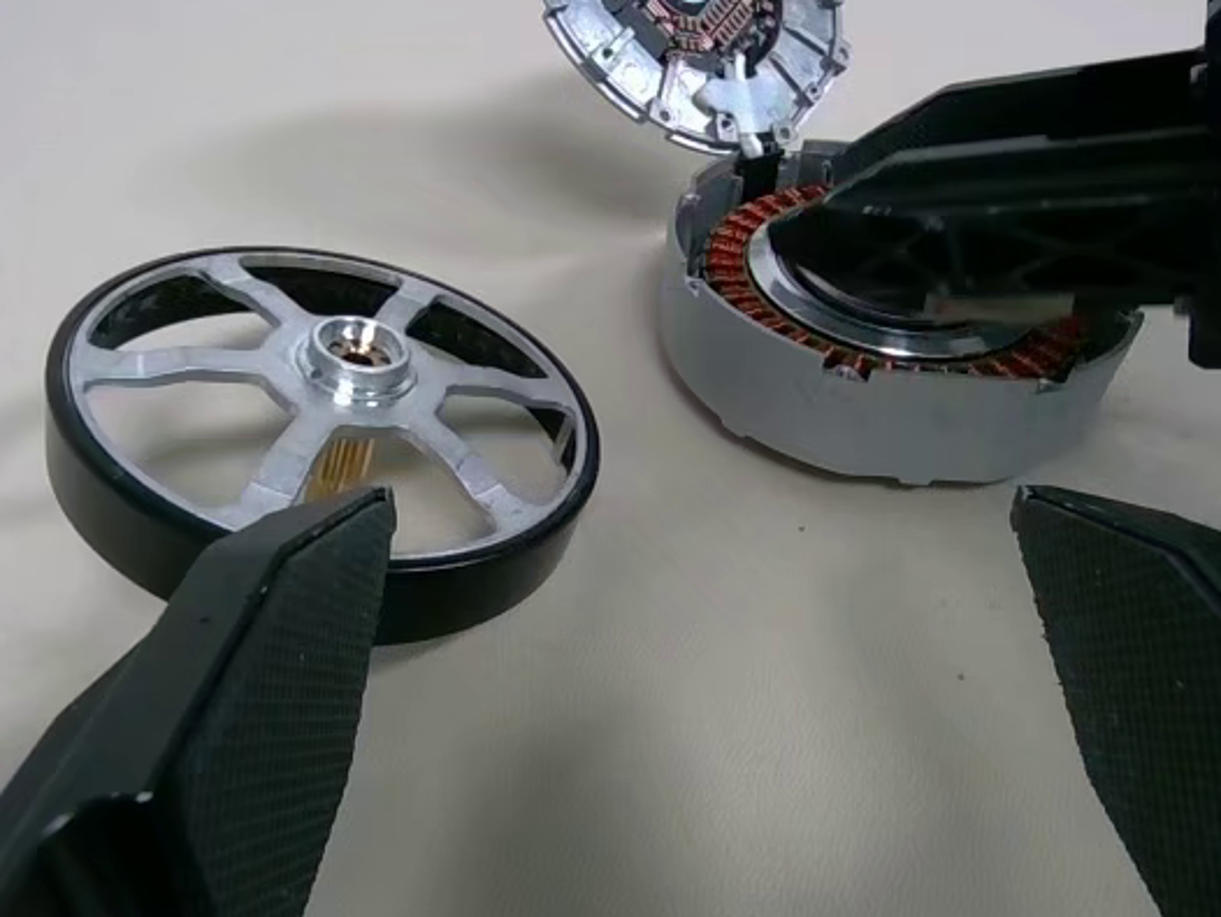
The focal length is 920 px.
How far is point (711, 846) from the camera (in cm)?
12.0
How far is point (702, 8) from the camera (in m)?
0.215
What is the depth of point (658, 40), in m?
0.204
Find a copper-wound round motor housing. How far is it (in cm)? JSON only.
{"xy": [994, 402], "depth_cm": 15.7}
